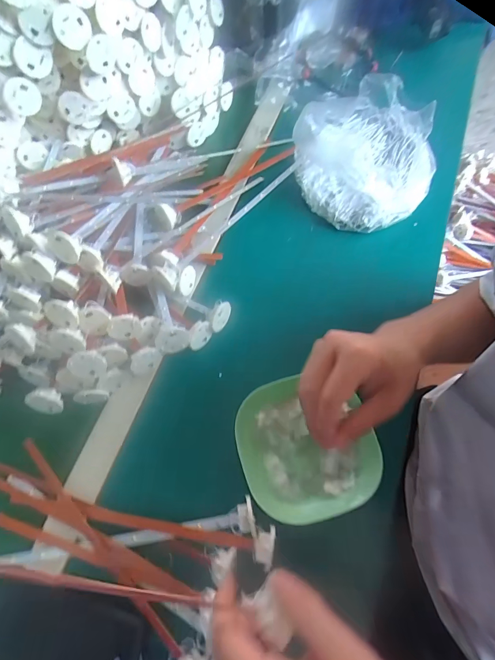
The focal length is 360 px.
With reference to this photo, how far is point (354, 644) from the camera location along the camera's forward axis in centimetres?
20.6

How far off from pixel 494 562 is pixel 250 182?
534 millimetres

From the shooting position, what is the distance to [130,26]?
18.66 inches

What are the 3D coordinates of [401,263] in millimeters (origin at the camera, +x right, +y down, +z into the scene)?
(227, -98, 533)

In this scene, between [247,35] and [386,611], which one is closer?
[386,611]

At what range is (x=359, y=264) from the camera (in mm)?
530

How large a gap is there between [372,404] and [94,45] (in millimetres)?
503

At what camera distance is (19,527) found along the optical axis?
38.8 centimetres

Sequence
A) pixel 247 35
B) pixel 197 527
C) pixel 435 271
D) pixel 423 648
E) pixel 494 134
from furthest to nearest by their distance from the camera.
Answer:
1. pixel 494 134
2. pixel 247 35
3. pixel 435 271
4. pixel 423 648
5. pixel 197 527

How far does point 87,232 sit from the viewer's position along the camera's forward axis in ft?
1.42

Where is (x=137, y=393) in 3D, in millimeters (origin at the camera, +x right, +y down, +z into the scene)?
(-133, 77, 440)

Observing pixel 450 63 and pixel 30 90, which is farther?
pixel 450 63

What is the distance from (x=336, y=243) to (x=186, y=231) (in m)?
0.21

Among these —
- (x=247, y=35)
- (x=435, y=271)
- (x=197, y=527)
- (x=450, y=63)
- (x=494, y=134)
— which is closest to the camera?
(x=197, y=527)

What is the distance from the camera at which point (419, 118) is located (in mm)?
554

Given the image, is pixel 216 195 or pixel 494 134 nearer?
pixel 216 195

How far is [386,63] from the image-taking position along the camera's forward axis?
67.4 cm

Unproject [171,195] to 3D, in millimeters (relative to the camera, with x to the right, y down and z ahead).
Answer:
(-110, -195, 523)

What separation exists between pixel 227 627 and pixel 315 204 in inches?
19.23

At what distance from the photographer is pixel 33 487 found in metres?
0.41

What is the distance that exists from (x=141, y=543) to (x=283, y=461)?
0.539 feet

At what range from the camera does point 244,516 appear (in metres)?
0.36

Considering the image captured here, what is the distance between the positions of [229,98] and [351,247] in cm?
31.4
